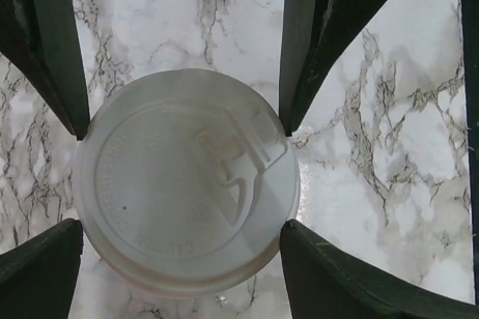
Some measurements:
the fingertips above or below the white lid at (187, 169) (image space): below
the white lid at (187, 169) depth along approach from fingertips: 13 millimetres
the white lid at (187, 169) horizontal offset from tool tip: 3 millimetres right
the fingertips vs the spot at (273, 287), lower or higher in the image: higher
